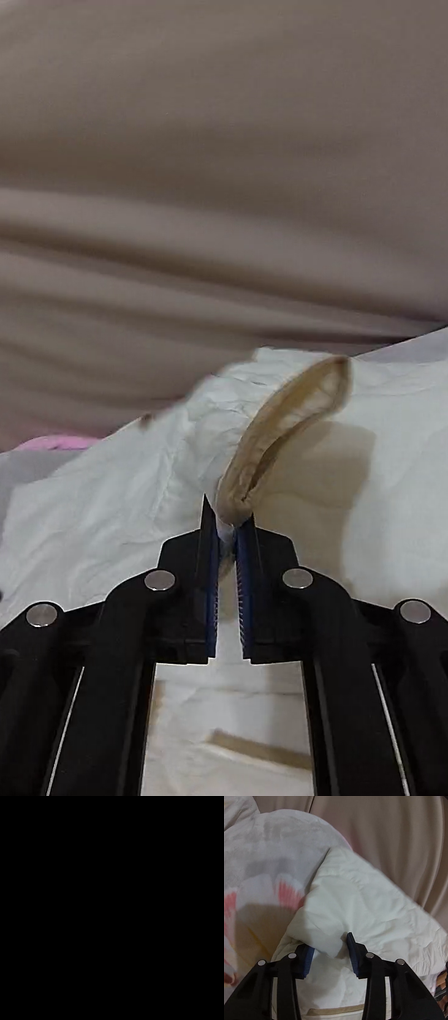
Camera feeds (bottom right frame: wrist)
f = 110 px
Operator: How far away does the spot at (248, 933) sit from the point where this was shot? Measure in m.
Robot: Roughly 0.096m from the viewpoint.
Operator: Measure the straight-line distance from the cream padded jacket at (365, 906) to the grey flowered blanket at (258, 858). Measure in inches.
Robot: Just about 8.1in.
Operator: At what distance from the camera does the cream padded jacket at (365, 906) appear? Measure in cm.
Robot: The cream padded jacket at (365, 906) sits about 18.0cm away.
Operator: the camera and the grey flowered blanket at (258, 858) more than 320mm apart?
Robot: no
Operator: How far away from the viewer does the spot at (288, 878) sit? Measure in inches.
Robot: The depth is 5.9in.
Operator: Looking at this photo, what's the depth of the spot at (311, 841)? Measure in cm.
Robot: It's about 18.2cm away.
